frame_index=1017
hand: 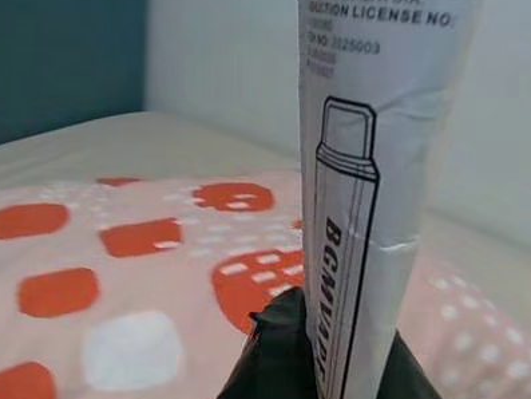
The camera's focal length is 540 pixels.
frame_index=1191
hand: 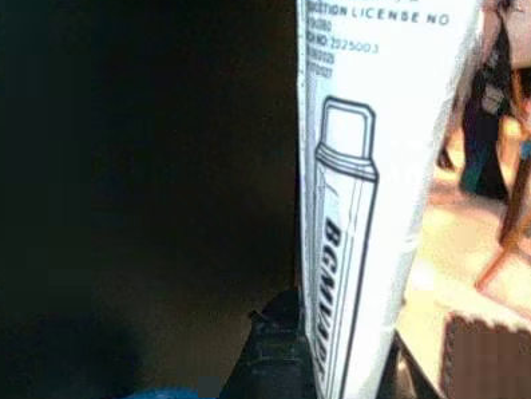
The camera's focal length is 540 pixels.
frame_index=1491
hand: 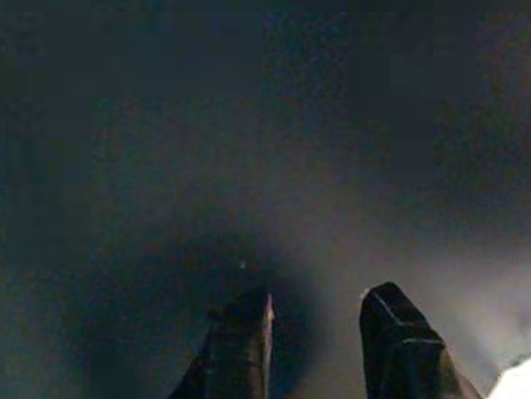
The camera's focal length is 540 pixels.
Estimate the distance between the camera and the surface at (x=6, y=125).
~23.0 cm.
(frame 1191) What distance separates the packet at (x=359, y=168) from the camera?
~6.0 cm.
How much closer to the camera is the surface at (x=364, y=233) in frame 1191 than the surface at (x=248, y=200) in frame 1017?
37.9 cm.
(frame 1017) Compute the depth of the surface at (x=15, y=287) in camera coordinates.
~31.0 cm.
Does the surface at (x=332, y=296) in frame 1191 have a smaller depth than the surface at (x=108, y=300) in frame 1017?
Yes.
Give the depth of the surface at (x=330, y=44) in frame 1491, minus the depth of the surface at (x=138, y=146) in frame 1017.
-64.9 cm.
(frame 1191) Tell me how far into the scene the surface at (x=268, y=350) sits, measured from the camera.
~7.4 cm.
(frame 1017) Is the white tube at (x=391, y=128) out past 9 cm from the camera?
No.
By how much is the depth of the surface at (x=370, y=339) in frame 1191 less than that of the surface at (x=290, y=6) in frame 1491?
19.8 cm.
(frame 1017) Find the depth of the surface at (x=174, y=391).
~28.7 cm.
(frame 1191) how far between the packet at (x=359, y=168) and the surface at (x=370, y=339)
~2.1 cm.
